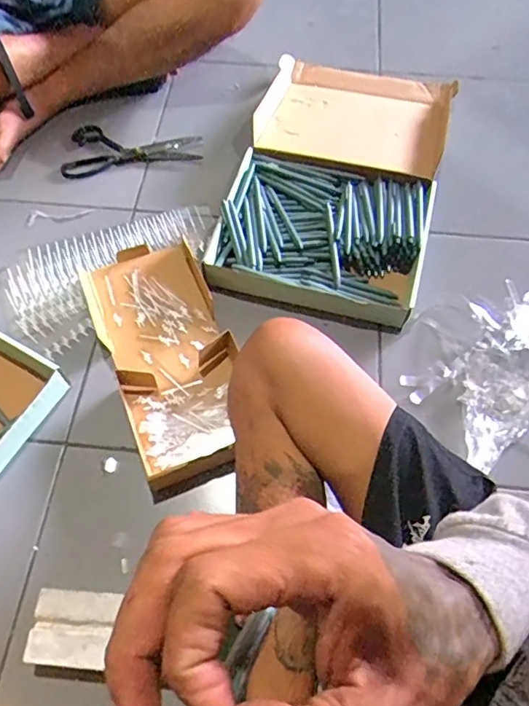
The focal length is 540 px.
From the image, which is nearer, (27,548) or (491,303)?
(27,548)

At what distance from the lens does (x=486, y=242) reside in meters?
0.817

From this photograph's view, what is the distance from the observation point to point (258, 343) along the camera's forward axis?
0.559 m

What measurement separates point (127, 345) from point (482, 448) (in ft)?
1.588

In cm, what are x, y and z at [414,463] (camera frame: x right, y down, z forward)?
(14.4, 10.6, 51.7)

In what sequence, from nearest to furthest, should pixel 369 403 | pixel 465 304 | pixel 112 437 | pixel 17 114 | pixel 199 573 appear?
pixel 199 573, pixel 369 403, pixel 112 437, pixel 465 304, pixel 17 114

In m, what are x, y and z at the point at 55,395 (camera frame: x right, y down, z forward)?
(-0.268, 0.055, 0.690)

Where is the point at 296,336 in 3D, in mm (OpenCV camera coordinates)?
(33, -17, 558)

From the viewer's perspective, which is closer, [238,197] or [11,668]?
[11,668]

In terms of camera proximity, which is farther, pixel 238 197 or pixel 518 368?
pixel 238 197

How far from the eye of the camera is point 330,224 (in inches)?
31.43

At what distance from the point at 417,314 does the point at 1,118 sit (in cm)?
72.0

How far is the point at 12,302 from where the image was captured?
78.0cm

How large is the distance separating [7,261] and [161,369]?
307 millimetres

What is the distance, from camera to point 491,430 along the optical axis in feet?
2.203

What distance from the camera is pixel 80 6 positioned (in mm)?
887

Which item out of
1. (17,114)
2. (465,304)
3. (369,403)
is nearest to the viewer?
(369,403)

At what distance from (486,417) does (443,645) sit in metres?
0.543

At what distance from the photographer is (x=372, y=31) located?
1148mm

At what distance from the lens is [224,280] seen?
30.40 inches

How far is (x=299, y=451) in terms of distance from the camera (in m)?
0.541

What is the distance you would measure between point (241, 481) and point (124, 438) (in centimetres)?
19.7

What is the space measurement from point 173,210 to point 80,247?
0.156 meters
